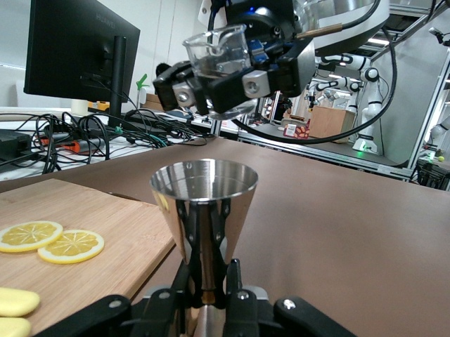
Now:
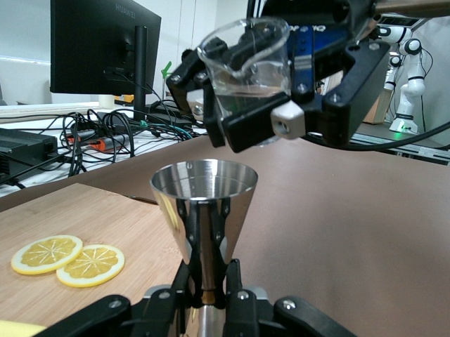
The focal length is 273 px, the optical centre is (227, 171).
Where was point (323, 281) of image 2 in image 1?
[287, 267]
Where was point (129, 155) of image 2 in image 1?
[104, 158]
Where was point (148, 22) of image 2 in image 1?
[127, 33]
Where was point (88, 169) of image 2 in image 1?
[62, 168]
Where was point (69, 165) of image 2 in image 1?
[43, 163]
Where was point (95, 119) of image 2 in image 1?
[70, 121]
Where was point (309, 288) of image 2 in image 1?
[274, 272]
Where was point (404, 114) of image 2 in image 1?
[365, 134]
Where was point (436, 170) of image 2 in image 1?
[393, 184]
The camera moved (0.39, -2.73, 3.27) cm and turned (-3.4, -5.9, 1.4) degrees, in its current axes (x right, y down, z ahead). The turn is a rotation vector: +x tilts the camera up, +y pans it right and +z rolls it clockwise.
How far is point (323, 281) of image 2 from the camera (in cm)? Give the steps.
Match in image 1: (287, 267)
Lens distortion: small
With the camera's turn undone = (287, 267) rotated by (3.4, 5.9, -1.4) degrees = (318, 250)
Parallax in y = 250 - 281 = -31 px
Pixels from centre = 250 - 171 = 79 px
Depth = (focal length * move down - pixels from centre * move ahead) / parallax = (273 * (-2.73) - 79 * 3.27) / (-31) = (-745.29 - 258.33) / (-31) = -1003.62 / (-31) = 32.4 cm
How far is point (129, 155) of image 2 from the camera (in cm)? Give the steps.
Match in image 1: (104, 158)
Lens distortion: small
With the camera's turn undone = (104, 158) rotated by (3.4, 5.9, -1.4) degrees = (136, 145)
Parallax in y = 145 - 155 = -10 px
Pixels from centre = 145 - 171 = -26 px
Depth = (focal length * move down - pixels from centre * move ahead) / parallax = (273 * (-2.73) - (-26) * 3.27) / (-10) = (-745.29 - (-85.02)) / (-10) = -660.27 / (-10) = 66.0 cm
